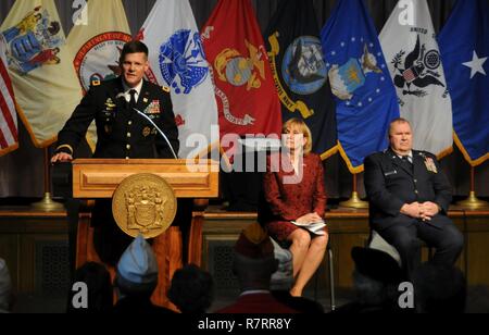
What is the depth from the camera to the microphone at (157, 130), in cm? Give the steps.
Edge pixels: (136, 108), (177, 157)
Actual size across the view ≈ 32.5 cm
Apparent size = √((177 - 136)² + (157 - 108)²) = 64 px
Focal length ≈ 1860 px
Depth = focal length × actual size / apparent size = 1860 × 32.5 / 64 = 944.5 cm
